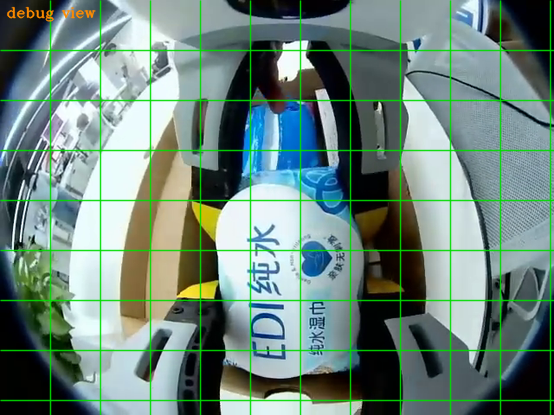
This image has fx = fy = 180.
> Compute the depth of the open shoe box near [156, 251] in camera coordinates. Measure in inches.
The depth is 7.7 inches.
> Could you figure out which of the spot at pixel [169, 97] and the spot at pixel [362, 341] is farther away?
My answer is the spot at pixel [169, 97].
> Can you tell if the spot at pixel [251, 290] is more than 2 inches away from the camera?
yep
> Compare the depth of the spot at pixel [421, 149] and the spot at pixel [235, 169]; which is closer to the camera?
The spot at pixel [235, 169] is the nearer one.
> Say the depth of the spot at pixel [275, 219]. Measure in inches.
Its depth is about 3.4 inches.
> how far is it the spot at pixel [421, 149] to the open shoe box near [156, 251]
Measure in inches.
Estimated: 15.5 inches.
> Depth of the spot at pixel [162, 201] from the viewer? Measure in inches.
Roughly 9.1 inches.
